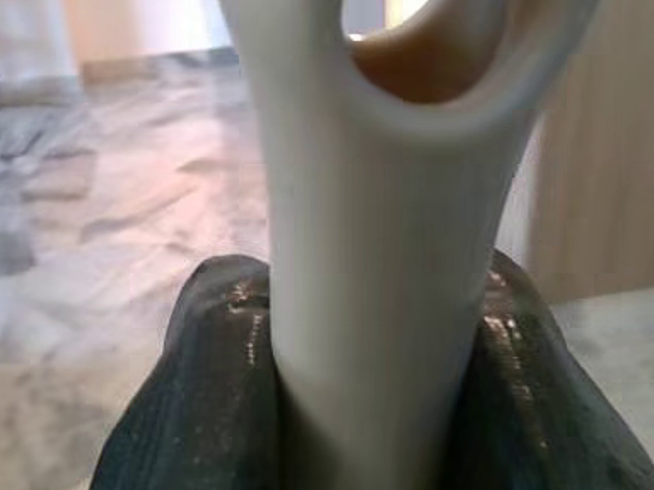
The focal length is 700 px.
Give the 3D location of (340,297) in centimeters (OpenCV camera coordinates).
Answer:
(0.1, 0.5, 6.1)

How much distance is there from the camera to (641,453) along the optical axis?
0.06 meters

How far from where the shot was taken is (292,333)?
2.58 inches

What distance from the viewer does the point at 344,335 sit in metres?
0.06

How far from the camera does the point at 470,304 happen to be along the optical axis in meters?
0.06

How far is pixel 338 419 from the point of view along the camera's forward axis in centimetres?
6.8

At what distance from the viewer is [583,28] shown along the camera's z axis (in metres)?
0.06

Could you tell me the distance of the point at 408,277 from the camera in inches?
2.34

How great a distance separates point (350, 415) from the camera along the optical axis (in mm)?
68

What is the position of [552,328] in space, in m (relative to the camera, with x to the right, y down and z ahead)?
(0.023, 0.009, 0.073)

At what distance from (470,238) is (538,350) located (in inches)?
0.63

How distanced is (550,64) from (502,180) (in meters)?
0.01

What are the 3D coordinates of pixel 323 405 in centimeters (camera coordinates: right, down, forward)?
(0.0, 1.6, 6.8)

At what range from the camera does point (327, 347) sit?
0.210 ft
